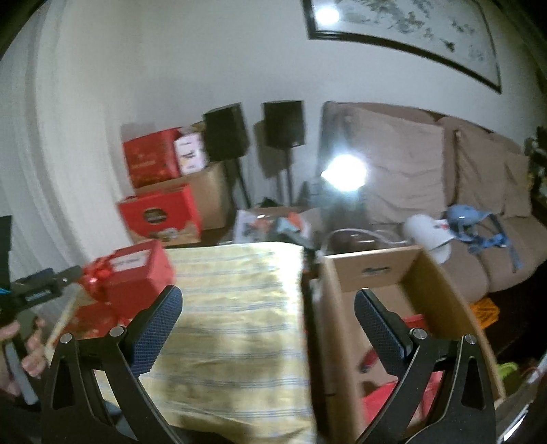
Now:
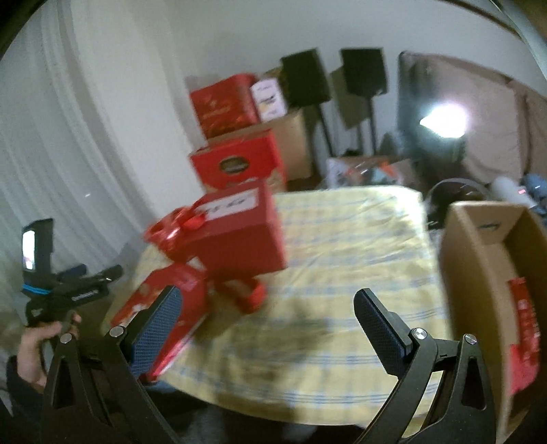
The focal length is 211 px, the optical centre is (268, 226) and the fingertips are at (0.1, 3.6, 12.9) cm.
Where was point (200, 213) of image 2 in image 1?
[110, 266]
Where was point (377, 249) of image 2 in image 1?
[243, 299]
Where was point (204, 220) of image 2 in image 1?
[112, 272]
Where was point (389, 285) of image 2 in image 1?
[246, 329]
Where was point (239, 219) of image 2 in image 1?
[132, 273]
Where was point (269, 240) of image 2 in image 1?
[152, 291]
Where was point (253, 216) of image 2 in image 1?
[141, 272]
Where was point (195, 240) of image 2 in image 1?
[107, 287]
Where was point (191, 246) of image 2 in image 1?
[106, 290]
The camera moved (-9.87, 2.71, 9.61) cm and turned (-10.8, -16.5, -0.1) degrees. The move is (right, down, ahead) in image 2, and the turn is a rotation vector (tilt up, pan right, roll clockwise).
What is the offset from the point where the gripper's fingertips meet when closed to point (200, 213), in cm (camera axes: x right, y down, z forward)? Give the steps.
Same point in image 1: (110, 266)
Lens distortion: too large to triangulate
Depth: about 29.2 cm
Right of the camera: about -9.7 cm
Down from the camera: about -1.8 cm
From the fingertips = (right, down, depth) - fingertips = (-9.7, -1.8, 29.2) - (0.1, 3.6, 12.9) = (-9.8, -5.4, 16.3) cm
Between the fingers? no
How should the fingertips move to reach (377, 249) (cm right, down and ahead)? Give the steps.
Same point in image 1: (243, 299)
Lens distortion: too large to triangulate
Depth: about 27.8 cm
Right of the camera: about 16.1 cm
Down from the camera: about 3.4 cm
From the fingertips = (right, down, depth) - fingertips = (16.1, 3.4, 27.8) - (0.1, 3.6, 12.9) = (16.0, -0.2, 14.9) cm
Between the fingers? no
